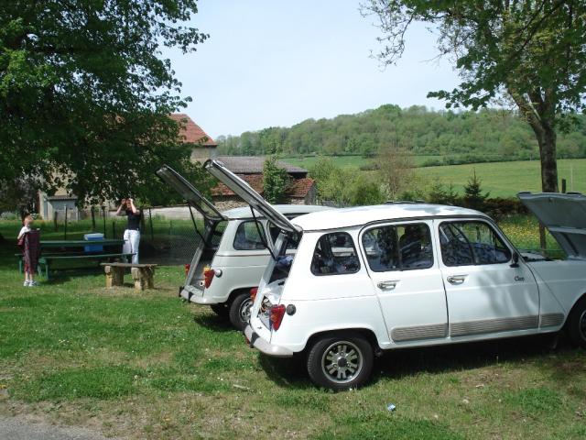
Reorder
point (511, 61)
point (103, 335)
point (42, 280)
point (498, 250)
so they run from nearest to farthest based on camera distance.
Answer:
point (498, 250)
point (103, 335)
point (511, 61)
point (42, 280)

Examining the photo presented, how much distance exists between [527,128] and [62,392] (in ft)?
210

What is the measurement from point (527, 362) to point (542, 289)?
2.82ft

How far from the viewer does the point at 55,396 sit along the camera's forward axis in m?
6.46

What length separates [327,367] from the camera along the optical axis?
258 inches

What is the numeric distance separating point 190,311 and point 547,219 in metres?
6.03

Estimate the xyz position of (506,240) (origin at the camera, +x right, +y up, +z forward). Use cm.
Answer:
(248, -24, 724)

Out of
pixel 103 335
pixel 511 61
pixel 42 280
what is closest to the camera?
pixel 103 335

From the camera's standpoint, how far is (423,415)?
5.78 meters

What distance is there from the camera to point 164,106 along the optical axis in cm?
2084

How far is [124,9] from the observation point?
20.6m

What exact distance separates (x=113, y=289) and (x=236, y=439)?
28.5 ft

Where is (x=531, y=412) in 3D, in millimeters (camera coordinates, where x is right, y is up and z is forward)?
(2192, -1762, 5730)

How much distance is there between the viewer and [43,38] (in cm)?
1900

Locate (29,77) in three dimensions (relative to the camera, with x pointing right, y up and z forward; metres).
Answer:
(-6.83, 3.70, 16.19)

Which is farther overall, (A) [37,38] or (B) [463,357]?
(A) [37,38]

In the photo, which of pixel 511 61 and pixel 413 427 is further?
pixel 511 61

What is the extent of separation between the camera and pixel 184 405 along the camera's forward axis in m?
6.23

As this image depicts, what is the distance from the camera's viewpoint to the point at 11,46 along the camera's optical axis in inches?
725

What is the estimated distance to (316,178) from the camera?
227 ft

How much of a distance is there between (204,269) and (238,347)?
1.58m

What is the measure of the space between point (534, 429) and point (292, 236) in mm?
3232

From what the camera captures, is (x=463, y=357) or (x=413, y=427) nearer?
(x=413, y=427)
